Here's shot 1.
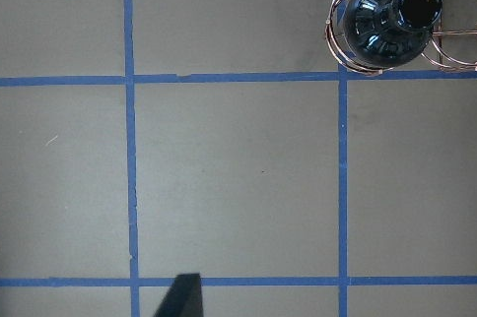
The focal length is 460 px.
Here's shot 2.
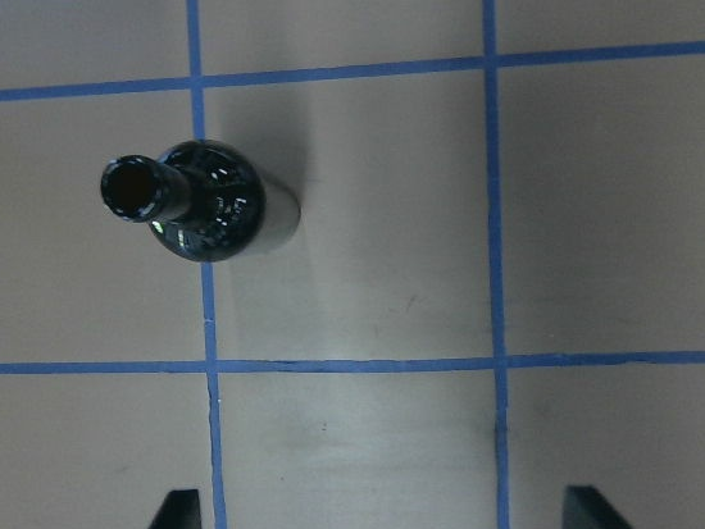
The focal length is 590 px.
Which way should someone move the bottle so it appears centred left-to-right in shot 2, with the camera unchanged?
right

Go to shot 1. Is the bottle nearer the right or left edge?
right

